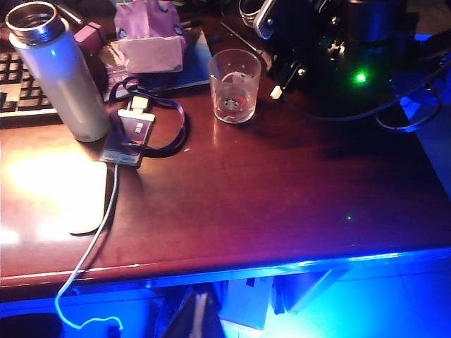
how far is the white bottle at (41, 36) in front of gripper along the direction its pointing
Use centimeters.
Answer:
32
Is the white bottle left or right of the robot hand?
Answer:
left
